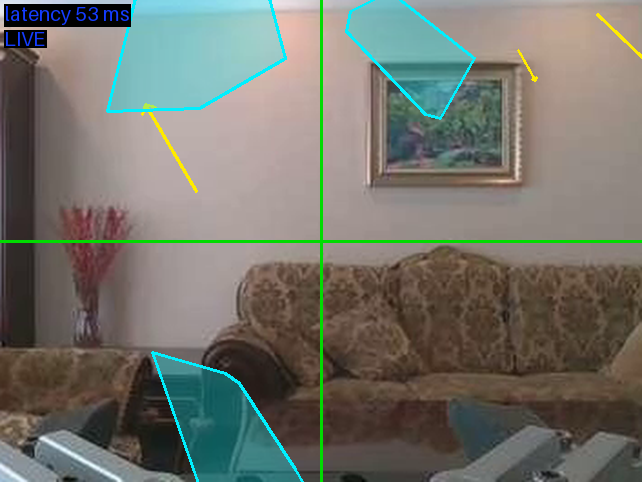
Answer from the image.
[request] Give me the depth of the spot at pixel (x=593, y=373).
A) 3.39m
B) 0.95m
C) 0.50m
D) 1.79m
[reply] A)
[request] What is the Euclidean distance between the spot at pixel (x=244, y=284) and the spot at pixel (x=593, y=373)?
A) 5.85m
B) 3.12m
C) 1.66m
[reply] C)
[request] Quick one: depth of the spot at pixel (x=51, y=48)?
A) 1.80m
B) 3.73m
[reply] B)
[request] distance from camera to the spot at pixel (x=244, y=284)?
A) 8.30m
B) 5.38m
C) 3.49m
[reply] C)
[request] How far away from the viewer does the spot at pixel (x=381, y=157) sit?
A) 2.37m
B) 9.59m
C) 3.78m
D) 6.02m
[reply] C)
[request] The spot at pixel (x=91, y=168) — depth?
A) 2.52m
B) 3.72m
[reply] B)
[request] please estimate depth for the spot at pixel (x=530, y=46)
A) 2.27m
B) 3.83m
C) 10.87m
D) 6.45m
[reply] B)
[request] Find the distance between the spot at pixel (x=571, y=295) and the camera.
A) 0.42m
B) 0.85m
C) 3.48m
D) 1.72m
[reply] C)
